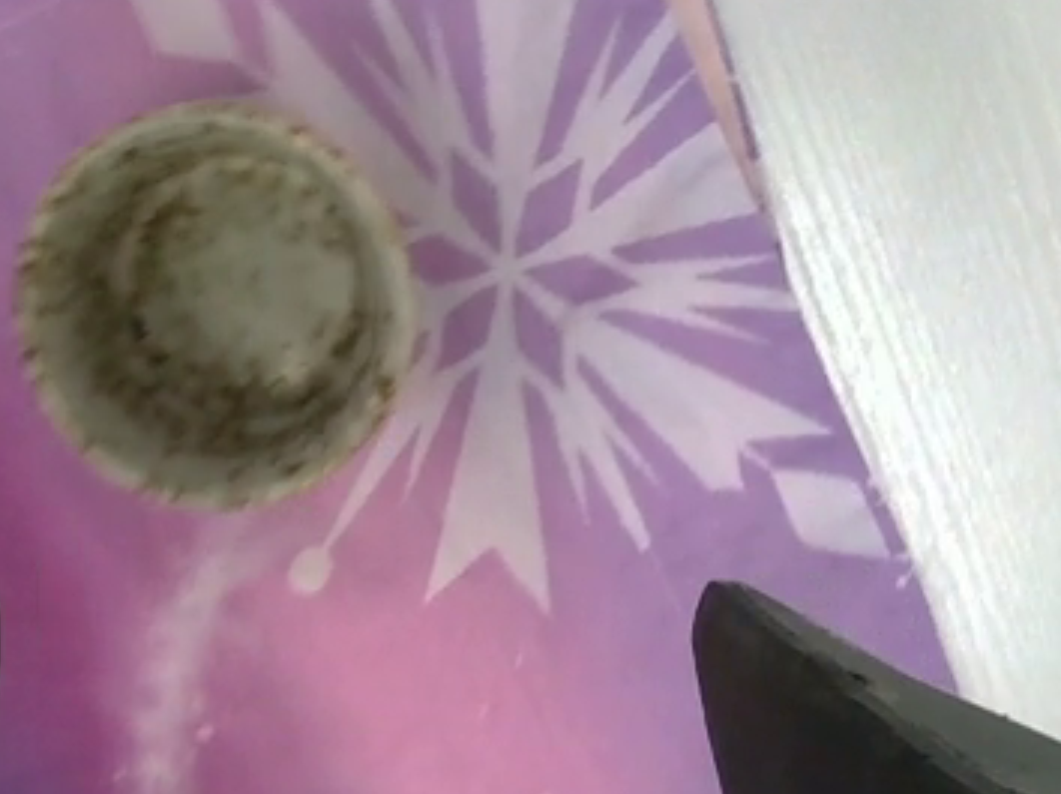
Determine the physical width of the speckled bowl. (in centimeters) A rough figure will do. Answer: 7
